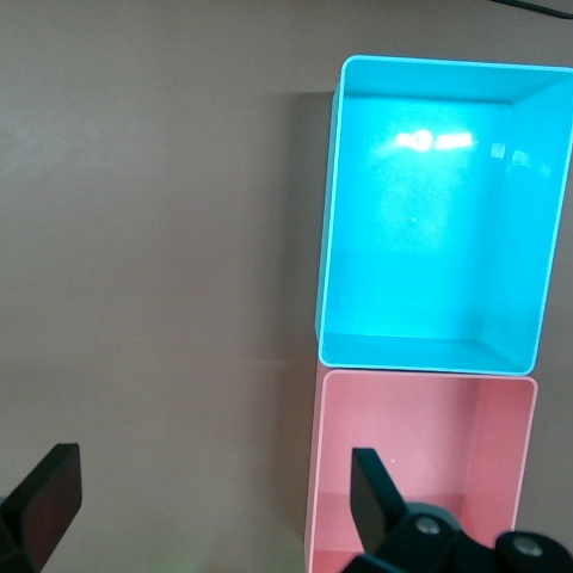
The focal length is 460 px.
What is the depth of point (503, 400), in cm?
56.5
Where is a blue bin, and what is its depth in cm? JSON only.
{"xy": [450, 152], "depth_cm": 56.3}
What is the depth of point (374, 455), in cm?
14.0
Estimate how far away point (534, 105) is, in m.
0.517
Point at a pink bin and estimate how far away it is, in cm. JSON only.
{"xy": [447, 435], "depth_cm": 62.2}
